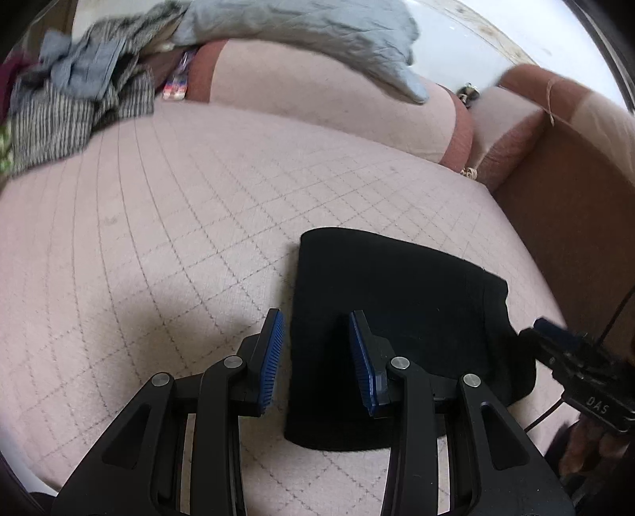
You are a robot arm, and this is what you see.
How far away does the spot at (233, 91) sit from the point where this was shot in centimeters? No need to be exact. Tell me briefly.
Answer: Roughly 45 centimetres.
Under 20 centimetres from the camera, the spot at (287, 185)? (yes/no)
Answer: No
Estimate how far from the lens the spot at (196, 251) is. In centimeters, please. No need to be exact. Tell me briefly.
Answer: Maybe 19 centimetres.
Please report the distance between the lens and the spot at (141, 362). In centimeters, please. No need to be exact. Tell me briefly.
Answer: About 11 centimetres.
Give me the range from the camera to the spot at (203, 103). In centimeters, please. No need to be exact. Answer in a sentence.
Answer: The camera is 44 centimetres from the spot at (203, 103).
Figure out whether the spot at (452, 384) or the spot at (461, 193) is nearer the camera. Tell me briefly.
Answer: The spot at (452, 384), I think.
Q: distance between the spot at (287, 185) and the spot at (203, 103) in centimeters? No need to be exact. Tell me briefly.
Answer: About 40 centimetres apart.
